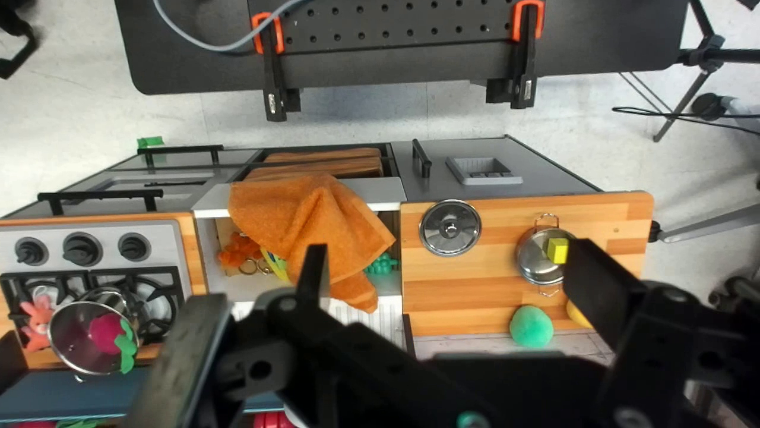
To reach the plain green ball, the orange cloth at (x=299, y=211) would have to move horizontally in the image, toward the right.
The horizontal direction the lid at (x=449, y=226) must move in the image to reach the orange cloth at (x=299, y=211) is left.
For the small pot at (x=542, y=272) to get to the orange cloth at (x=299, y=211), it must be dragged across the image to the left.
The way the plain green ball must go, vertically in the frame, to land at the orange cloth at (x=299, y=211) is up.
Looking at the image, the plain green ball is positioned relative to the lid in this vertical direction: down.
